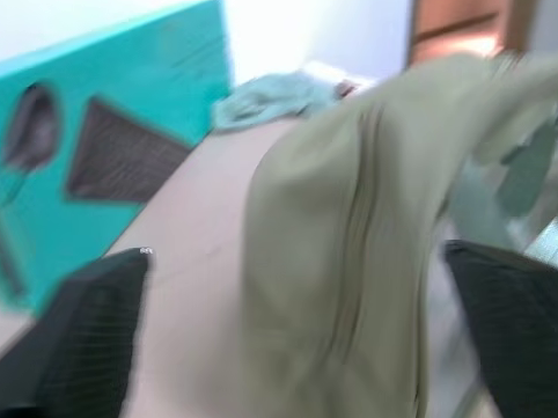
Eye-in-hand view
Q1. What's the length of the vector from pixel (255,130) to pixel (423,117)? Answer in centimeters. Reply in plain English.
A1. A straight line from pixel (255,130) to pixel (423,117) would be 49.4 cm long.

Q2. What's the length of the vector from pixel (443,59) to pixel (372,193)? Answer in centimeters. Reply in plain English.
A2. A straight line from pixel (443,59) to pixel (372,193) would be 7.5 cm long.

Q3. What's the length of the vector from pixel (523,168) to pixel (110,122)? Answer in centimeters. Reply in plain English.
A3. A straight line from pixel (523,168) to pixel (110,122) would be 29.7 cm long.

